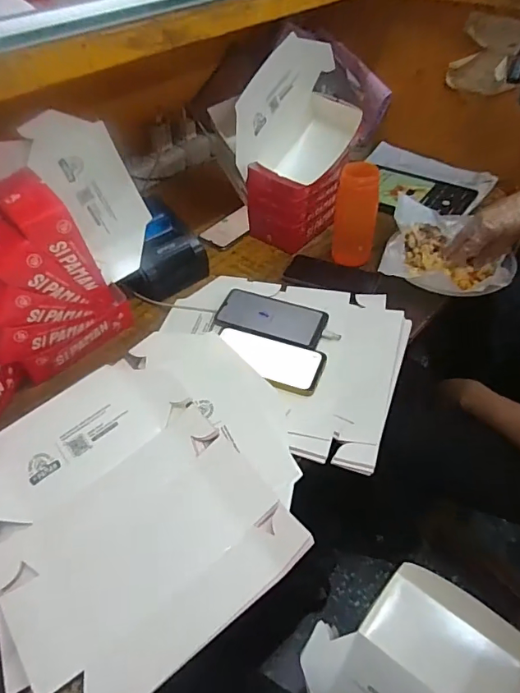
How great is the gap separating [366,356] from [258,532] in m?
0.300

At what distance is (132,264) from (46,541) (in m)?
0.432

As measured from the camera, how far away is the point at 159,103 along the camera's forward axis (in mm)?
1027

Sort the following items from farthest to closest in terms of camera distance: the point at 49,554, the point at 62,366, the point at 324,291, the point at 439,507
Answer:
the point at 439,507, the point at 324,291, the point at 62,366, the point at 49,554

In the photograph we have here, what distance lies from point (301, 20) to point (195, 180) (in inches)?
17.86

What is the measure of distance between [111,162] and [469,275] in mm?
602

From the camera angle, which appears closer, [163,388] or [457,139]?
[163,388]

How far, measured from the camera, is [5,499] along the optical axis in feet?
1.757

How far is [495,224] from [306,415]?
450 mm

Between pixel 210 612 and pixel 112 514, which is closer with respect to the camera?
pixel 210 612

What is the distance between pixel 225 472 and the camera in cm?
55.8

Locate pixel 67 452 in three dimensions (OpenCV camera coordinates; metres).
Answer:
(-0.236, 0.131, 0.569)

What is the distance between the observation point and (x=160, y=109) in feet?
3.411

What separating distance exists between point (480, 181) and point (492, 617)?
835 mm

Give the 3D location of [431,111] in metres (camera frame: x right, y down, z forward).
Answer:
(0.380, -0.521, 1.016)

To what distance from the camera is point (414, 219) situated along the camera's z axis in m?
0.864

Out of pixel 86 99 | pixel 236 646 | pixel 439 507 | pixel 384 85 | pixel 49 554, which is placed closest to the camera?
pixel 49 554

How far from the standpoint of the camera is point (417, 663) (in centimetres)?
72.4

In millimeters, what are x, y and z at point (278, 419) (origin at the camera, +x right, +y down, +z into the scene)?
(23, 94, 600)

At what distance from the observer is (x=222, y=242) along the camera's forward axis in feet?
2.952

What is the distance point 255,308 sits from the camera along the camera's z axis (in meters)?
0.744

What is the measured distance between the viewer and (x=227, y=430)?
589mm
